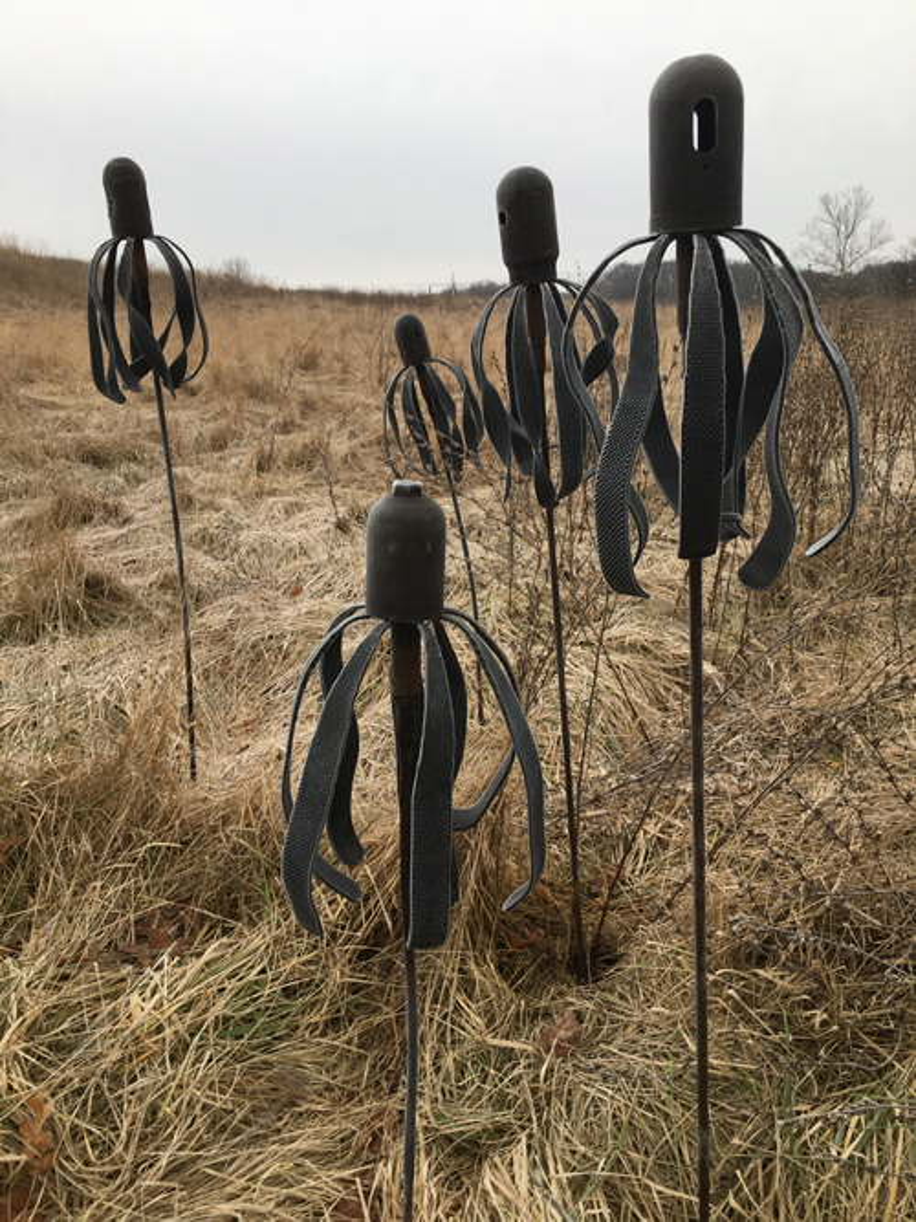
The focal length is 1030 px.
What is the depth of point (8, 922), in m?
2.06
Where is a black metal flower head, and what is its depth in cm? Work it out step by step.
Position in the image: (709, 345)
Edges: (702, 55), (709, 554)
Apparent size = √((709 − 702)² + (554 − 55)²) = 499 px
Real size ≈ 47.0 cm
Depth = focal length × real size ÷ apparent size = 1030 × 47.0 ÷ 499 = 97.0 cm
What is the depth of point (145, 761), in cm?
223.8
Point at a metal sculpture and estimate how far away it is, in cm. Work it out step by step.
Position in the image: (537, 414)
Edges: (526, 167), (581, 981)
Apparent size = √((581 − 526)² + (981 − 167)²) = 816 px
Real size ≈ 116.2 cm
Depth = focal length × real size ÷ apparent size = 1030 × 116.2 ÷ 816 = 146.7 cm
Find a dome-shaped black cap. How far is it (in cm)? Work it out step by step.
Position in the image: (697, 147)
Edges: (693, 231), (700, 55)
Apparent size = √((700 − 693)² + (231 − 55)²) = 176 px
Real size ≈ 16.6 cm
Depth = focal length × real size ÷ apparent size = 1030 × 16.6 ÷ 176 = 97.1 cm
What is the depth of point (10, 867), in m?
2.14
